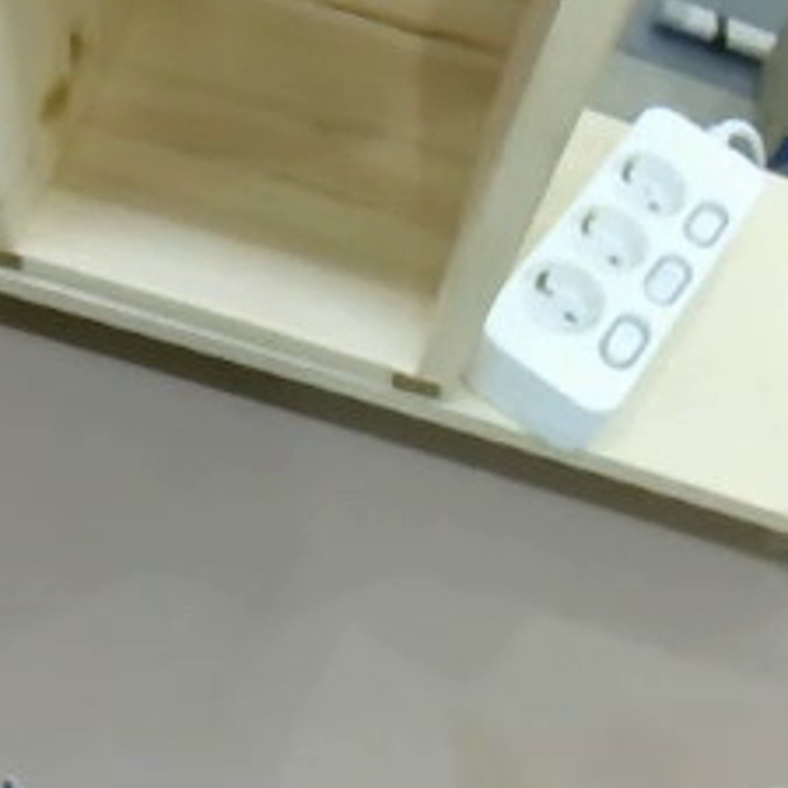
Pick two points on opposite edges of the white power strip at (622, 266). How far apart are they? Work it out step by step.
True size ≈ 7.0 cm
Edges: (558, 221), (684, 310)
Size in the image = √((684 - 558)² + (310 - 221)²) = 154 px
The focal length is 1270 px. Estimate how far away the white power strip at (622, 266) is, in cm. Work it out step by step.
Distance = focal length × true size / size in the image = 1270 × 7.0 / 154 = 57.7 cm
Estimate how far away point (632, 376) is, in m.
0.523
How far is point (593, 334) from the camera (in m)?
0.530
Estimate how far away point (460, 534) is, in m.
0.584
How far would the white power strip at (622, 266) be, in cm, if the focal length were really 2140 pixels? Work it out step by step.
Distance = focal length × true size / size in the image = 2140 × 7.0 / 154 = 97.3 cm
